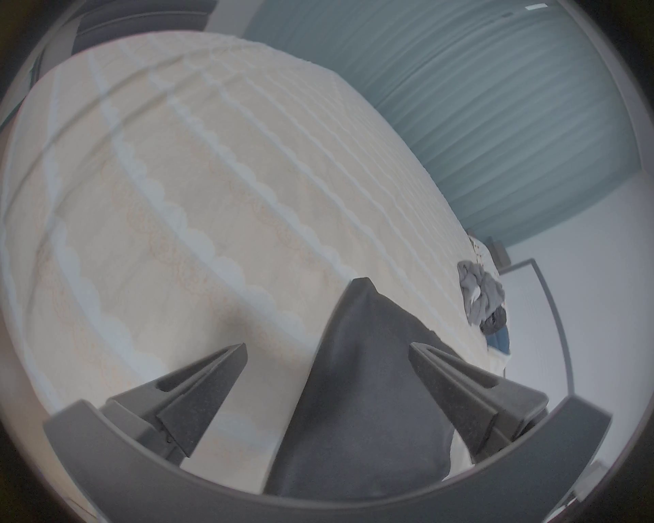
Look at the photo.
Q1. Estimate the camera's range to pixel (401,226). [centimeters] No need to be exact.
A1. Maybe 31 centimeters.

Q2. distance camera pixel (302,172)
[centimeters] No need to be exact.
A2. 19 centimeters.

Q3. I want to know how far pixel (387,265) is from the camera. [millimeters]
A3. Its depth is about 229 millimeters.

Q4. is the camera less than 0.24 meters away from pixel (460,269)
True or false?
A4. false

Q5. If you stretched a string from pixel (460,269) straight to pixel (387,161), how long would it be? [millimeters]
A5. Approximately 408 millimeters.

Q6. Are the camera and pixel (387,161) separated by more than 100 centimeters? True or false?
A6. false

